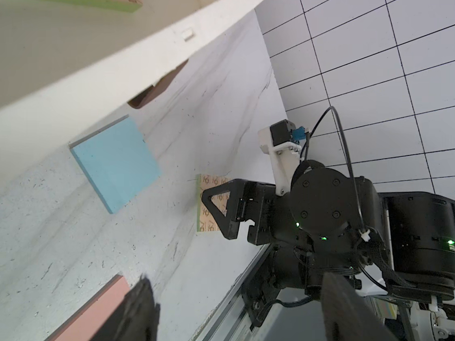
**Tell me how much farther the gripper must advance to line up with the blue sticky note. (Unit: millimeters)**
202mm

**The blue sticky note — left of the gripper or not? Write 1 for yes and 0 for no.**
1

